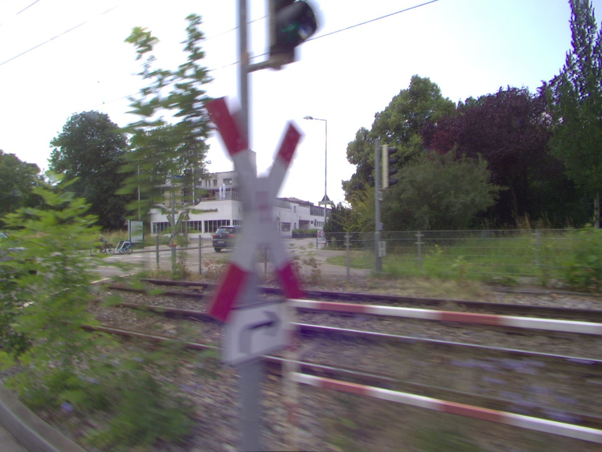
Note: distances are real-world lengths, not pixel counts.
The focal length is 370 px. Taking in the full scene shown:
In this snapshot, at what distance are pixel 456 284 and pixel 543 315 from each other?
6.79 ft

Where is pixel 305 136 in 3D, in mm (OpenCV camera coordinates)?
(28, -566, 2460)

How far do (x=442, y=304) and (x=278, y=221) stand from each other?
20.0 feet

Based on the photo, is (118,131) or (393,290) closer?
(118,131)

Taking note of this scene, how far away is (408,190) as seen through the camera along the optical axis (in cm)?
1531

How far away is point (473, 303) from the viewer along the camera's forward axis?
24.0ft

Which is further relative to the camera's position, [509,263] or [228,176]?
[228,176]

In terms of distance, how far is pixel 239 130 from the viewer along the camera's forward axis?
2.03 metres

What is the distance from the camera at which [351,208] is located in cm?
2387

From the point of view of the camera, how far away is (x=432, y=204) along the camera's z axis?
15.0 metres

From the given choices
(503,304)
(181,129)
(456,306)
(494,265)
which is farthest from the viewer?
(494,265)

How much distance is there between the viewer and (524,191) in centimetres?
2202

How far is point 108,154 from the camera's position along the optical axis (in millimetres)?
49468

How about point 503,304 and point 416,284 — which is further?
point 416,284

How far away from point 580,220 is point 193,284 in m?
23.7

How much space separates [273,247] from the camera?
2.20 meters

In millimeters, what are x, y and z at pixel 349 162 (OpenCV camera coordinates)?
(5447, -6933, 42500)

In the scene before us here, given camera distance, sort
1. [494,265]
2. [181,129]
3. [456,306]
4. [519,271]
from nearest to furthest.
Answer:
[181,129] → [456,306] → [519,271] → [494,265]

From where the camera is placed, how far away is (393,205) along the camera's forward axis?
1500 cm

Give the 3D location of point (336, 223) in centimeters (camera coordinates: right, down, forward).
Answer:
(226, -18, 2380)

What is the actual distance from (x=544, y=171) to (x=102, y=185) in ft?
162

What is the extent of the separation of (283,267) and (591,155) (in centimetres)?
1887

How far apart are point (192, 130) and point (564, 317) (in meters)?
6.89
